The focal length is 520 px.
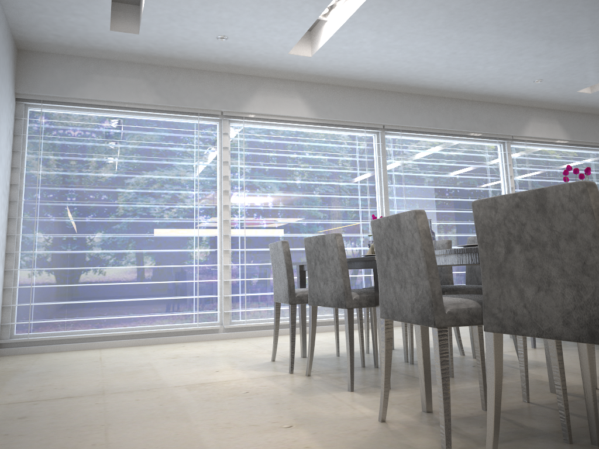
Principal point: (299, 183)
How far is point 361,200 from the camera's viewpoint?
5505mm

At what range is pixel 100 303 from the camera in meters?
4.43

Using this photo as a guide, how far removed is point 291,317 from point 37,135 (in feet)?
9.54

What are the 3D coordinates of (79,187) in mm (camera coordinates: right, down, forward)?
(-1927, 36, 4525)

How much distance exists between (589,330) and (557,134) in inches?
233

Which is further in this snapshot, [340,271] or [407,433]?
[340,271]

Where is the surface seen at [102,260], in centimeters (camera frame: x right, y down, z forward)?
(-171, 67, 449)

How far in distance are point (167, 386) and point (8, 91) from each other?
8.96 ft

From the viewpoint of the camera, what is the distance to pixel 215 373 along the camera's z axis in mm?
3017

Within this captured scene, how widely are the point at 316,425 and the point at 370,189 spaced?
3.80m

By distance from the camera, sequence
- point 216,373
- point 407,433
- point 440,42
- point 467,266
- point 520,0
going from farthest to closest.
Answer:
point 440,42 → point 520,0 → point 467,266 → point 216,373 → point 407,433

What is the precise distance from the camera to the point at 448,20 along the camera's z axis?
410 cm

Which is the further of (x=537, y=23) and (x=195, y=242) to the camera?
(x=195, y=242)

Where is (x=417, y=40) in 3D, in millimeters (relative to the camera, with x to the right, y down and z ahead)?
(1018, -1231, 4445)

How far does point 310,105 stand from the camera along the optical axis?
5.29 meters

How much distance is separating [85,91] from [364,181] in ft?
9.42

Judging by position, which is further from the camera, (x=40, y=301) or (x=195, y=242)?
(x=195, y=242)

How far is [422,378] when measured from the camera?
2.09 metres

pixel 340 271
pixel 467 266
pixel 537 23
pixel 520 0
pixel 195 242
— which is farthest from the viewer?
pixel 195 242

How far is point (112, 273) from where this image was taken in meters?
4.51

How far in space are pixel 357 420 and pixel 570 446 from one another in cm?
73

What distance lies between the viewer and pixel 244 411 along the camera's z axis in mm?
2152

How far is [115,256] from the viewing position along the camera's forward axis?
4.54 meters
